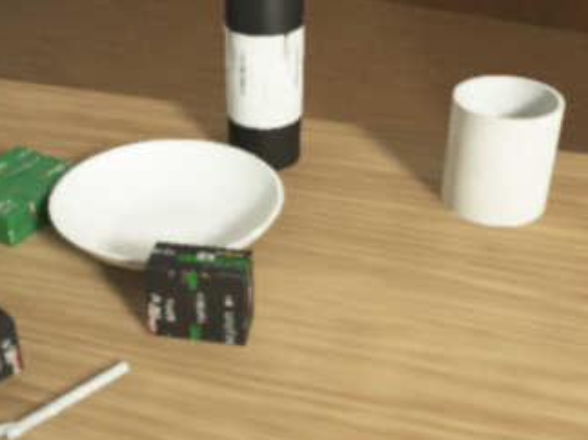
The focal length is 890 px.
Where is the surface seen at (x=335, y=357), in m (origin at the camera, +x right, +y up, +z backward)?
(0.024, -0.082, -0.532)

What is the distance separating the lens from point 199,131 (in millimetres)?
774

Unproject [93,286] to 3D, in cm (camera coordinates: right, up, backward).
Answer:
(-13.4, -4.4, -58.4)

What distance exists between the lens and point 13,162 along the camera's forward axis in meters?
0.671

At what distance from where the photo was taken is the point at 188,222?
64.4cm

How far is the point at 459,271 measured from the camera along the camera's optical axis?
0.607 metres

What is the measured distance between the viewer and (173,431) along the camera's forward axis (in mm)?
478

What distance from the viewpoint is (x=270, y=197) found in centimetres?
63.4

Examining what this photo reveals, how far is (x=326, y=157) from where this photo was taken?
0.738 m

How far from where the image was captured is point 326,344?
0.541 m

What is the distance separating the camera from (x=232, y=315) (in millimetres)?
525

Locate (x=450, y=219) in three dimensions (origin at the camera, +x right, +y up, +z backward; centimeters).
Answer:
(11.4, 0.1, -66.2)
